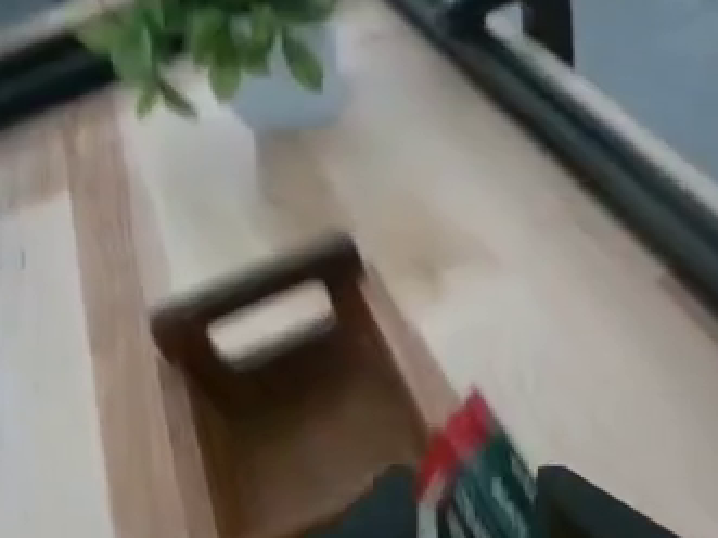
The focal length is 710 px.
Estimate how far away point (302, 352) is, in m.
0.246
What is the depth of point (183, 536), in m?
0.244
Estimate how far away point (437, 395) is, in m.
0.201
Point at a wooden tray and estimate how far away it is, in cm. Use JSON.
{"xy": [300, 417], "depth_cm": 25.7}
